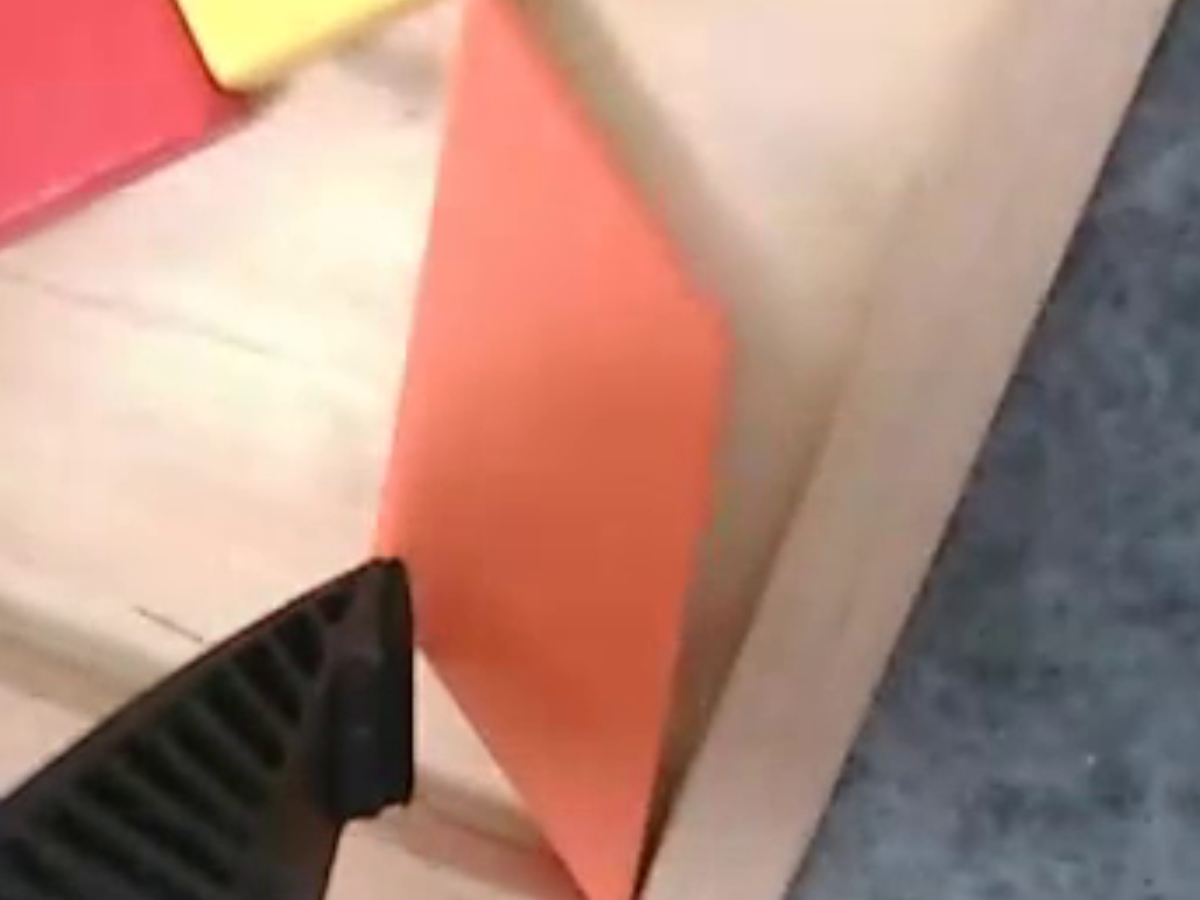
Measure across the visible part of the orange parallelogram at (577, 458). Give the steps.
True size ≈ 2.6 cm
Opposite edges: (397, 429), (711, 481)
Size in the image = √((711 - 397)² + (481 - 429)²) = 318 px
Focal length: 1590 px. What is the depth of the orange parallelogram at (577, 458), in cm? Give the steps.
Depth = focal length · true size / size in the image = 1590 · 2.6 / 318 = 13.0 cm
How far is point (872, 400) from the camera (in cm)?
12.7
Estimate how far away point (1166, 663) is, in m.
0.130
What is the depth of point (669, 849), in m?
0.135
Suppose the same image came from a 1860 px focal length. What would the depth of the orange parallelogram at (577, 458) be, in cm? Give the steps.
Depth = focal length · true size / size in the image = 1860 · 2.6 / 318 = 15.2 cm
